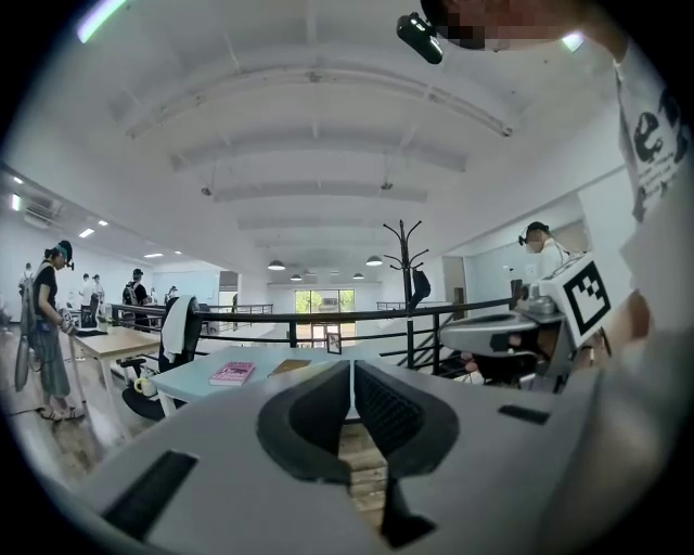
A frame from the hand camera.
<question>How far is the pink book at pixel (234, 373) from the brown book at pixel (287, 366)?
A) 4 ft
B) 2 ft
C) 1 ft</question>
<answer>C) 1 ft</answer>
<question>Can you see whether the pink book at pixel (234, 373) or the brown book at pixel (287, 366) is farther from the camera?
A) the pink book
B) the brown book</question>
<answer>B) the brown book</answer>
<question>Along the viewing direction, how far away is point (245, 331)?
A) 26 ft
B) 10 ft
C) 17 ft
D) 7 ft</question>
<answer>C) 17 ft</answer>
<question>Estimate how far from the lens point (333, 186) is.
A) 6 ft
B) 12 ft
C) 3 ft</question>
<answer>B) 12 ft</answer>
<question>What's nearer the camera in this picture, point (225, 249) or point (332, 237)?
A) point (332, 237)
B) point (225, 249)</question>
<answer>B) point (225, 249)</answer>
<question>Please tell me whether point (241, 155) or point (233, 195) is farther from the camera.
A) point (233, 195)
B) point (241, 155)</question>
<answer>A) point (233, 195)</answer>
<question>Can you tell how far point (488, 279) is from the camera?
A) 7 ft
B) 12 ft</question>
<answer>B) 12 ft</answer>
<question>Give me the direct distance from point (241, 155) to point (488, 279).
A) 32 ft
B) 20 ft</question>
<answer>B) 20 ft</answer>
